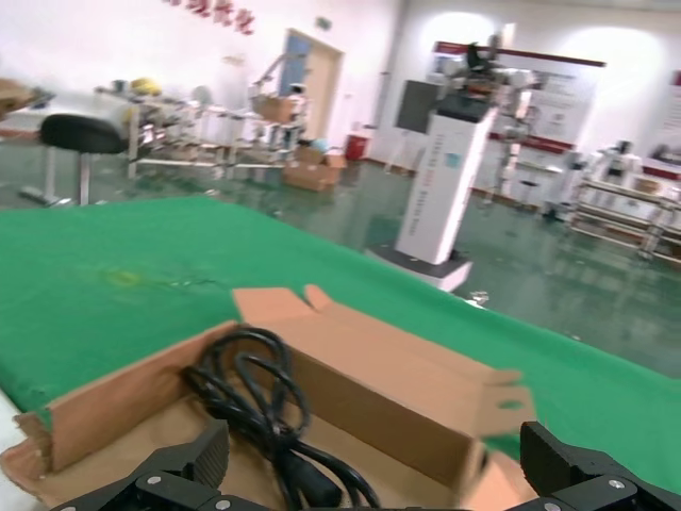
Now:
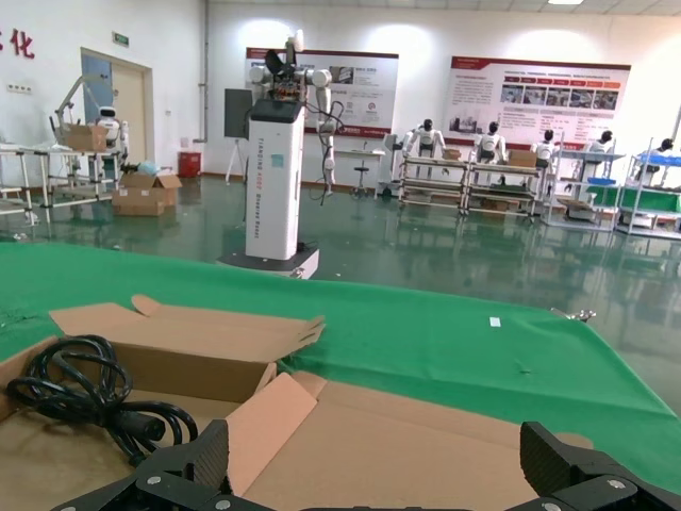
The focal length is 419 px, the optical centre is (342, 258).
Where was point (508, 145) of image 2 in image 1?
out of view
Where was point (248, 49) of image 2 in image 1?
[438, 43]
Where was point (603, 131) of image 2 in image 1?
out of view
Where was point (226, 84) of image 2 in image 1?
[407, 75]
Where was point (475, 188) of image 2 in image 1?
[667, 231]
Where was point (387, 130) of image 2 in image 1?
[571, 146]
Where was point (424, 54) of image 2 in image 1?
[638, 66]
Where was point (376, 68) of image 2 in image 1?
[575, 76]
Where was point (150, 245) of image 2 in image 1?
[306, 218]
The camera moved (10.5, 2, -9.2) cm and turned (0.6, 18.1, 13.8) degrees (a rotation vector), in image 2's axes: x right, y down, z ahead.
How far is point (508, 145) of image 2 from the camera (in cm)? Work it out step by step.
In image 1: out of view, so can't triangulate
Depth by eye ≈ 627.0 cm
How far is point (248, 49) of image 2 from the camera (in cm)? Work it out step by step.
In image 1: (438, 43)
Lens distortion: small
With the camera's turn undone = (438, 43) rotated by (-0.6, -18.1, -13.8) degrees = (252, 48)
Disparity in x = 252 − 248 = 4 px, too small to triangulate
Depth by eye ≈ 664.4 cm
